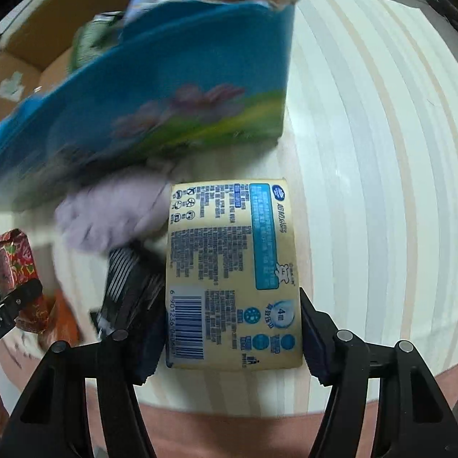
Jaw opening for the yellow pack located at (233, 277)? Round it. Approximately 6 centimetres
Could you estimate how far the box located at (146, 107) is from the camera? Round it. Approximately 8 centimetres
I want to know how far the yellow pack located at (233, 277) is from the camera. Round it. Approximately 9 centimetres
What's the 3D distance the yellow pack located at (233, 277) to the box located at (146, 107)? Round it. Approximately 8 centimetres
